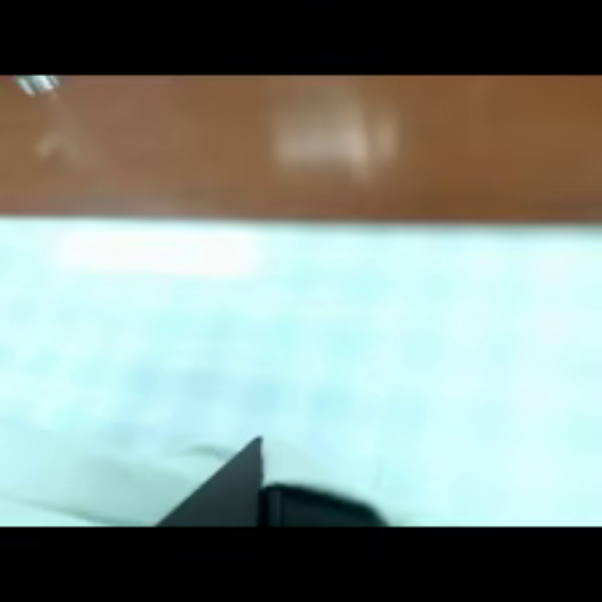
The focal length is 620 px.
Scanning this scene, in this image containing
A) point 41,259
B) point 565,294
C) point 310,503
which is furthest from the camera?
point 41,259

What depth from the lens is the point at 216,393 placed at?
0.64 m

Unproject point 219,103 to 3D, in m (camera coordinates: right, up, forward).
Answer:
(-0.047, 0.258, 0.687)

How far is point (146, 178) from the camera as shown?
29.57 inches

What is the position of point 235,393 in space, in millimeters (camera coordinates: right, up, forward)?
(-27, -60, 630)

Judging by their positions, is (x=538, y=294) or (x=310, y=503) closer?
(x=310, y=503)

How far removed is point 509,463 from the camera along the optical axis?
522 millimetres

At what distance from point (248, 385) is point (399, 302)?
0.17 m

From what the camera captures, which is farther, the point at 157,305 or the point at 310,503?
the point at 157,305

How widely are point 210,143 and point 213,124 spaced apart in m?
0.02

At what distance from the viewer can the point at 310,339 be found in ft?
2.08

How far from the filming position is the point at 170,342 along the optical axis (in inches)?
26.67

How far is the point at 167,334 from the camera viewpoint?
682mm

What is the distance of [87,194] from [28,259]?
115 millimetres

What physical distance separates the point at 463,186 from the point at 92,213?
1.494 feet

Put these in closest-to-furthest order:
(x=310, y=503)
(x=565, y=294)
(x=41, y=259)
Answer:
(x=310, y=503)
(x=565, y=294)
(x=41, y=259)

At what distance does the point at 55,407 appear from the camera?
681mm

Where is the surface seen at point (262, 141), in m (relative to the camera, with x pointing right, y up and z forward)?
(0.001, 0.216, 0.686)

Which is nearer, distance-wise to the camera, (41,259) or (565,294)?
(565,294)

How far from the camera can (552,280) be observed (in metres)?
0.59

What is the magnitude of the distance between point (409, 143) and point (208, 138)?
0.23m

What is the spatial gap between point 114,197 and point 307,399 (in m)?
0.37

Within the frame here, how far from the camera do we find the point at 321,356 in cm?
62.4
